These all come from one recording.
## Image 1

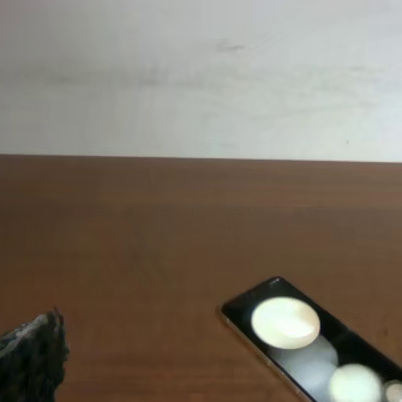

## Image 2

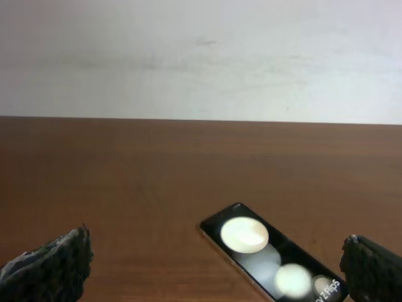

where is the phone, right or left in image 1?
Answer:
right
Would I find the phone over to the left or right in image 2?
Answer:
right
